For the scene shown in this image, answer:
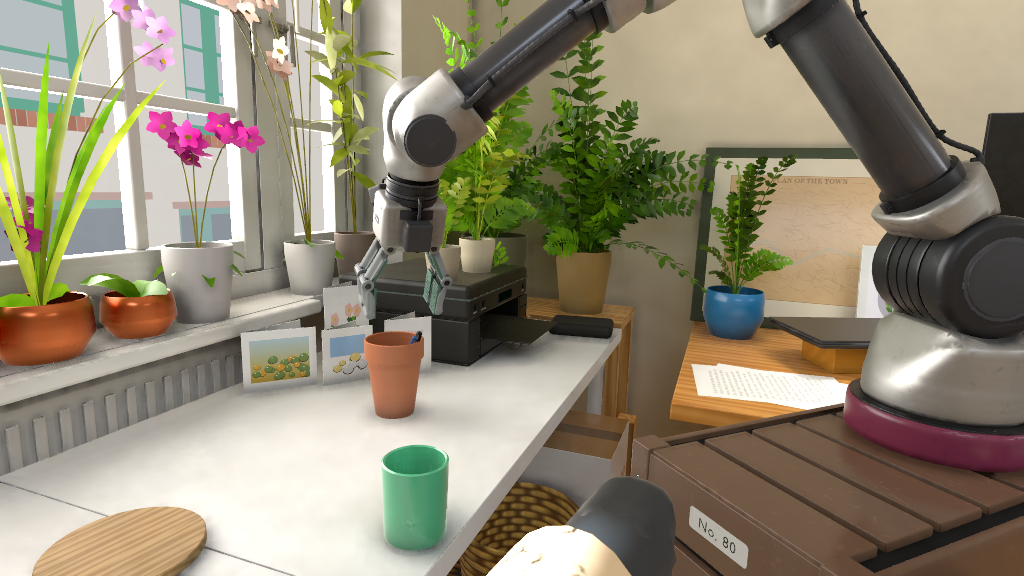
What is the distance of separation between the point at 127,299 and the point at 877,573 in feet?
3.412

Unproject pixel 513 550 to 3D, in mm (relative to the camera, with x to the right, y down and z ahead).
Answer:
(0, 68, 148)

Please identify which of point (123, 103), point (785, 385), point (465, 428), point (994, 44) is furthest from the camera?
point (994, 44)

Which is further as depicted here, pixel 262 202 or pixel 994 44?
pixel 994 44

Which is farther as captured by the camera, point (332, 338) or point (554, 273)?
point (554, 273)

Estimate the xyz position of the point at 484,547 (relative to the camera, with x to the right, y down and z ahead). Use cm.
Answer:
(-4.9, 45.8, 101.6)

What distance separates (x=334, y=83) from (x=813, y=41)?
1113 mm

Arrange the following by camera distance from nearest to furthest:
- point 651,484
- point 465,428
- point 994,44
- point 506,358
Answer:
point 651,484 → point 465,428 → point 506,358 → point 994,44

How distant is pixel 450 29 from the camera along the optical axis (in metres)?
1.833

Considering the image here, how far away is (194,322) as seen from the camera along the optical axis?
1058 mm

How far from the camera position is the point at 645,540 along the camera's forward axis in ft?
0.546

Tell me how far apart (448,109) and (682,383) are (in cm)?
83.3

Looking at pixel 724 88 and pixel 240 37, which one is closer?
pixel 240 37

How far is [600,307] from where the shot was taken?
5.826 ft

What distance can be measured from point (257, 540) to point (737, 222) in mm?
1324

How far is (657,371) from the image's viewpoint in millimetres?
1932

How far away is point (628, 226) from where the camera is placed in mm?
1891

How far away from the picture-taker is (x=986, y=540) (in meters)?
0.469

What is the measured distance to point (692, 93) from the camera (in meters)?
1.761

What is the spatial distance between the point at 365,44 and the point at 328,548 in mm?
1400

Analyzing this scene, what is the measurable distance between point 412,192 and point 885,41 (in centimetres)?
154.9

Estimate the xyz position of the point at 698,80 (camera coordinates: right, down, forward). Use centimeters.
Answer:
(56.6, -63.0, 174.9)

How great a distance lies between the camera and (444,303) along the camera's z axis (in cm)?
124.9
